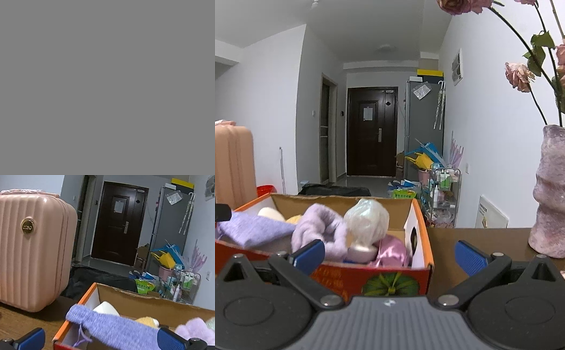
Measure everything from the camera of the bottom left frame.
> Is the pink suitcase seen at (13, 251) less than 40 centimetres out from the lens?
yes
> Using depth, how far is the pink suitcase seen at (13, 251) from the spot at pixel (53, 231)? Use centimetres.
I'd say 8.4 centimetres.
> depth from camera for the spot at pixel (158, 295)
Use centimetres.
212.6 centimetres from the camera.
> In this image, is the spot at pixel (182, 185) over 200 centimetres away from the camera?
yes
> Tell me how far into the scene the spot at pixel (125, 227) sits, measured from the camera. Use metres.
It's about 4.543 metres away.
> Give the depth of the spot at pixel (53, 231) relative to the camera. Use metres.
Around 0.297 metres.
